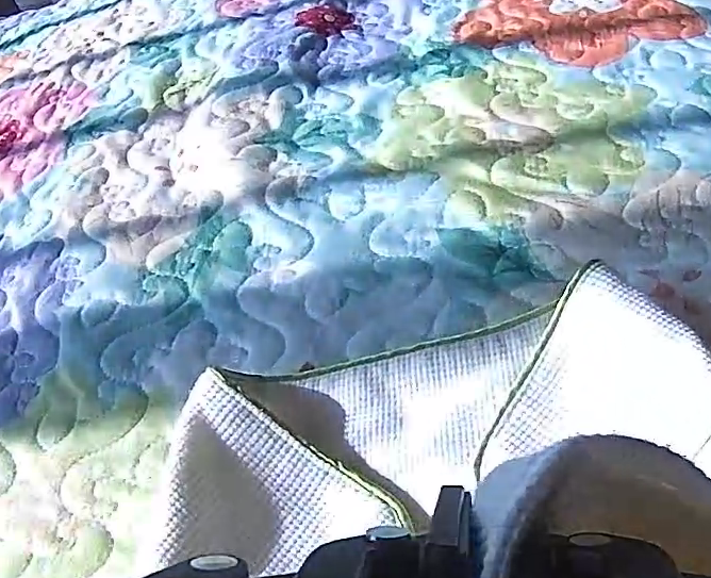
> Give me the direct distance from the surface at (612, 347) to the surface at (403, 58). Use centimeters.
Looks like 29.9 centimetres.
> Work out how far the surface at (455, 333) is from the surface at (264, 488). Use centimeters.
About 9.7 centimetres apart.
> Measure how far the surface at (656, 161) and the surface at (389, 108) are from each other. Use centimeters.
Around 16.2 centimetres.
